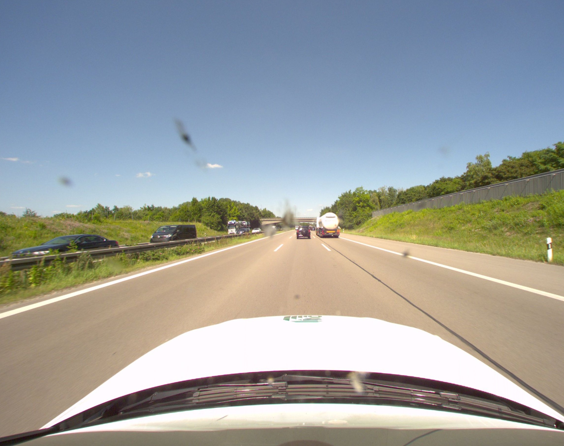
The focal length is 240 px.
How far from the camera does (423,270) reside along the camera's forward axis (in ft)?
25.1

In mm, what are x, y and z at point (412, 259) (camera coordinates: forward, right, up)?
(10442, 6004, -1645)

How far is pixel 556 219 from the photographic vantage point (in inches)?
527

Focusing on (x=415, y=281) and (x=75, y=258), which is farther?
(x=75, y=258)

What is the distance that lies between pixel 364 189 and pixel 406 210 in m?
26.1

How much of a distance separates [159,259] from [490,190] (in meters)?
29.2

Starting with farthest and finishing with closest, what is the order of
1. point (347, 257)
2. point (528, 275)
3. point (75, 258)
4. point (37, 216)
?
point (37, 216) > point (347, 257) > point (75, 258) > point (528, 275)

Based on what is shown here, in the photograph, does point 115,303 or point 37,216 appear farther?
point 37,216

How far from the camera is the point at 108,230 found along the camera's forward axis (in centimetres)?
4092

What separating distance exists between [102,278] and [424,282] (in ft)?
31.1

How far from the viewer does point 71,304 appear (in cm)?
522

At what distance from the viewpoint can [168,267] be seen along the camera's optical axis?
965cm

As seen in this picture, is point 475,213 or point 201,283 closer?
point 201,283

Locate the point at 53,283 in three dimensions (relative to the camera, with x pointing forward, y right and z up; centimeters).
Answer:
(696, -618, -162)

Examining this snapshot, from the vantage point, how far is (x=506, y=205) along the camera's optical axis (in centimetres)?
1941

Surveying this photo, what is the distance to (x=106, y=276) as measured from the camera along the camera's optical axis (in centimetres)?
796

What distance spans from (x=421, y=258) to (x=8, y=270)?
13.6 meters

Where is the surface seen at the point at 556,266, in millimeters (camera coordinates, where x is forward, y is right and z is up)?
(7994, 10155, -1590)

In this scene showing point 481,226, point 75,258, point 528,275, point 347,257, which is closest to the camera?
point 528,275

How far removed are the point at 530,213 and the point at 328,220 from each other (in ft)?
61.5

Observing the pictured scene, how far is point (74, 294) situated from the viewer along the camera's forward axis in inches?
235

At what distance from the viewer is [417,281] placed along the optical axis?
6142mm

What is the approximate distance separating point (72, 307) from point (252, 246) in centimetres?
1431
